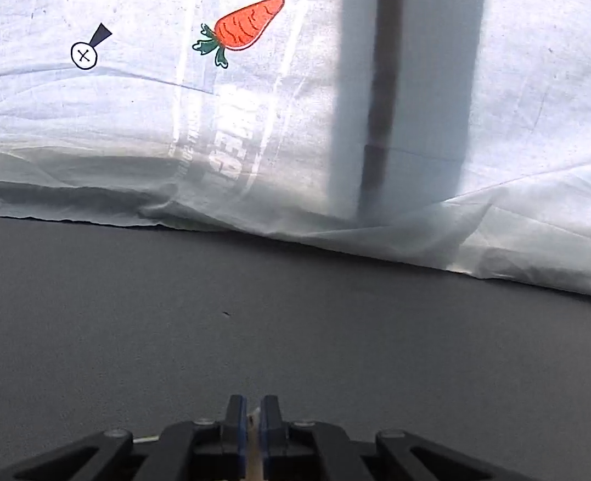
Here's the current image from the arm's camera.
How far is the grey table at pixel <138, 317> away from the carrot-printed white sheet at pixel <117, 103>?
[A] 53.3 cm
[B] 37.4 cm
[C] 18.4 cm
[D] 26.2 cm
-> [C]
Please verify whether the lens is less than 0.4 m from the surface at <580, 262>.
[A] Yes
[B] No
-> [A]
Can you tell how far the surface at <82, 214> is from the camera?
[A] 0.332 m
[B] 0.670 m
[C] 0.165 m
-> [A]
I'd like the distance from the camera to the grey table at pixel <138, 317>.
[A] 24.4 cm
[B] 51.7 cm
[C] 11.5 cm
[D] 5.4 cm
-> [A]
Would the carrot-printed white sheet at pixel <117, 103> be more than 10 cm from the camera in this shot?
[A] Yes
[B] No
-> [A]
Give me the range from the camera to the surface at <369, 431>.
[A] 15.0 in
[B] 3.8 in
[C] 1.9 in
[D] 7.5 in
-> [D]
